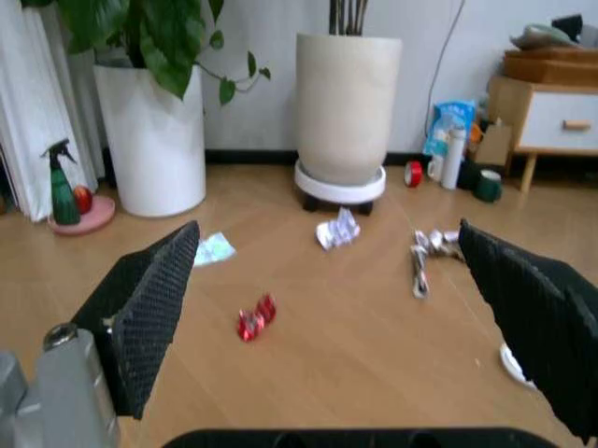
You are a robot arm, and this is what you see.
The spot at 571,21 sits 130.9 centimeters from the camera.
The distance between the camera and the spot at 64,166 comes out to 106.2 centimeters.
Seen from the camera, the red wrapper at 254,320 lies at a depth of 73.0 centimeters.
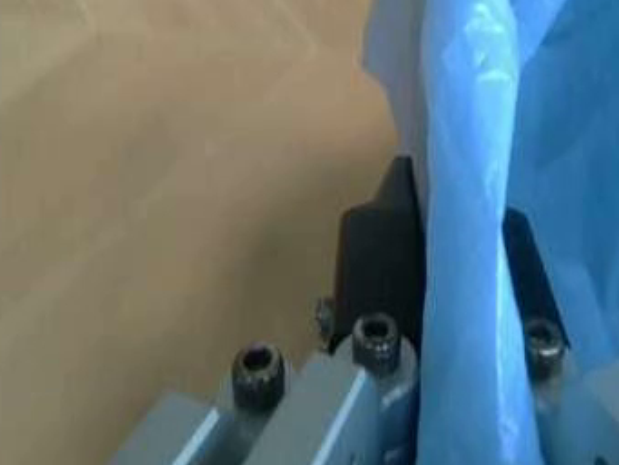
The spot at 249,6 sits 54.9 centimeters from the camera.
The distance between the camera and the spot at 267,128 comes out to 50.6 centimeters.
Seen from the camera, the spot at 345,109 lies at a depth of 50.9 centimeters.
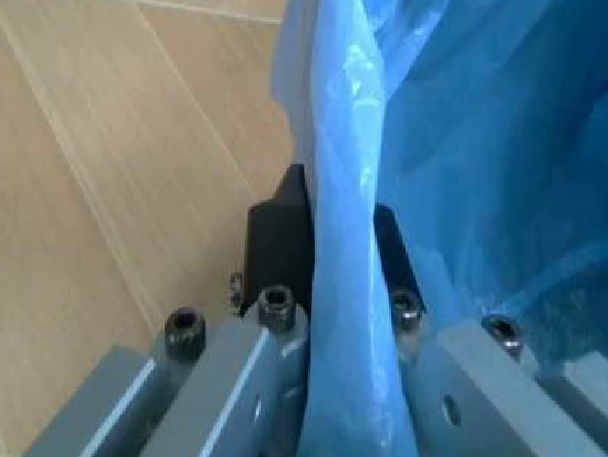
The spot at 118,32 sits 53.0 centimeters from the camera.
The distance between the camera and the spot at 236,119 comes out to 50.8 centimeters.
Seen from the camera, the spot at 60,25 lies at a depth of 52.5 centimeters.
